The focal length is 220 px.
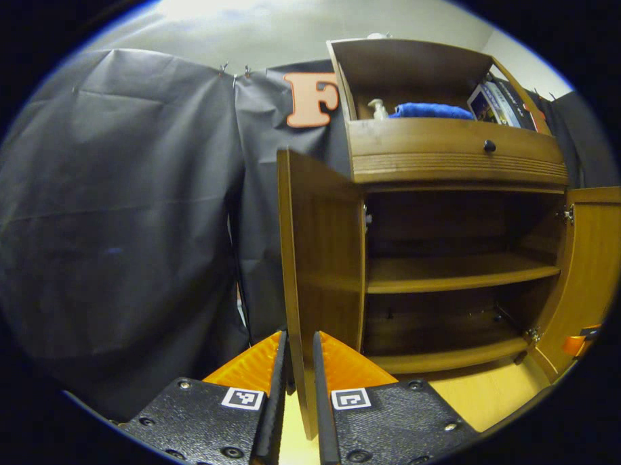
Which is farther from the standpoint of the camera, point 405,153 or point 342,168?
point 342,168

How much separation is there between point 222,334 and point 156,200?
51.2 centimetres

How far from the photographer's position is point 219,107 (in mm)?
631

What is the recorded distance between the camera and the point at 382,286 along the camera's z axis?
387 millimetres

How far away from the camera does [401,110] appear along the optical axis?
1.182ft

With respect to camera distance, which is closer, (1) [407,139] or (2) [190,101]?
(1) [407,139]

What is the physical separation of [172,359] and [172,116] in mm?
784

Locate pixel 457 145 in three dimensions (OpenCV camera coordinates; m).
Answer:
(0.274, -0.183, 0.303)

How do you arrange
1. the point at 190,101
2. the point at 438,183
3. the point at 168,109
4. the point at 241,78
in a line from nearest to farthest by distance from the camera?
the point at 438,183, the point at 168,109, the point at 190,101, the point at 241,78

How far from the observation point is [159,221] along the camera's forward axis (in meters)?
0.422

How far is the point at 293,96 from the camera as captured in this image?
0.730m

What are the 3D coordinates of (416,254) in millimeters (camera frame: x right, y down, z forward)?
(355, 81, 660)

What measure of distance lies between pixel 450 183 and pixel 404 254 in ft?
1.318

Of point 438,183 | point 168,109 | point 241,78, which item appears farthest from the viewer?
point 241,78

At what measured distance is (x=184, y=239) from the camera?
0.475 meters

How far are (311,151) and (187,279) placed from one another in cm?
62.3

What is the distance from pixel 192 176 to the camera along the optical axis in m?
0.506

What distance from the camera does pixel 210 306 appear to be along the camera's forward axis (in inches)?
21.29

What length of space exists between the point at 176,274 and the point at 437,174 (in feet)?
1.991

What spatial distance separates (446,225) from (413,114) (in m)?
0.434

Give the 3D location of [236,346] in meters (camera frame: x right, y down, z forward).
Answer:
(-0.264, 0.471, 0.651)

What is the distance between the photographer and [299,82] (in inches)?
28.39
